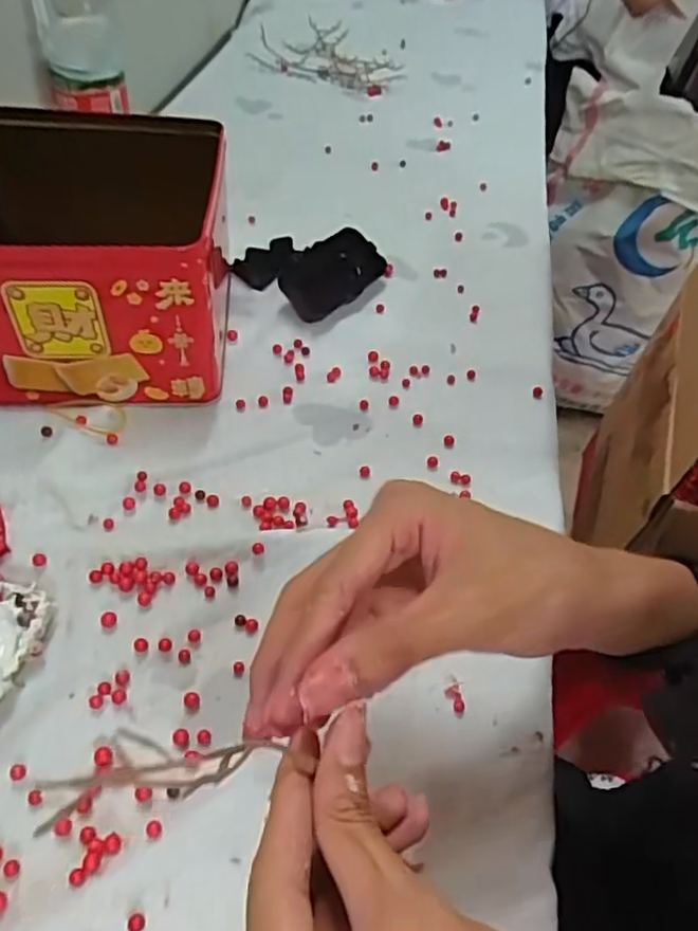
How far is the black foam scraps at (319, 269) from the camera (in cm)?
57.0
